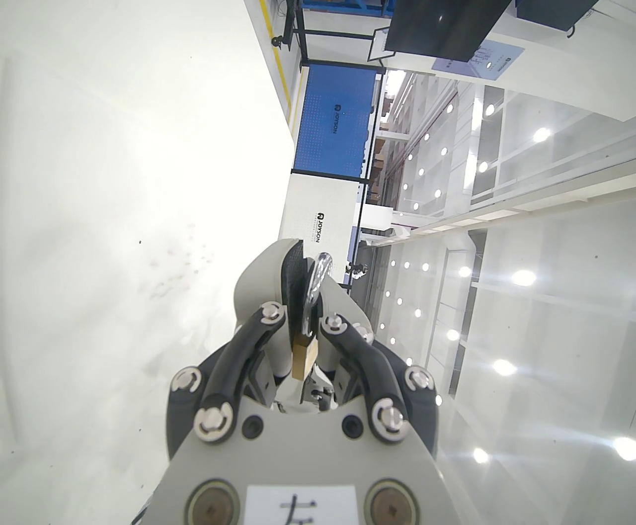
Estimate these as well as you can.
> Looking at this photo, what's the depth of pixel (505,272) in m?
4.03 m.
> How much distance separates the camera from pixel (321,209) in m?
3.10 m.
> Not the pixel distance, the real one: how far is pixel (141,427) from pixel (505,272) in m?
5.25 m.
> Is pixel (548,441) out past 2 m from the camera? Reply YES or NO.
YES.
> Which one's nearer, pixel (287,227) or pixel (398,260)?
Pixel (287,227).
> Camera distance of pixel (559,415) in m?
2.88 m.
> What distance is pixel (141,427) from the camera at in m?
0.23 m.
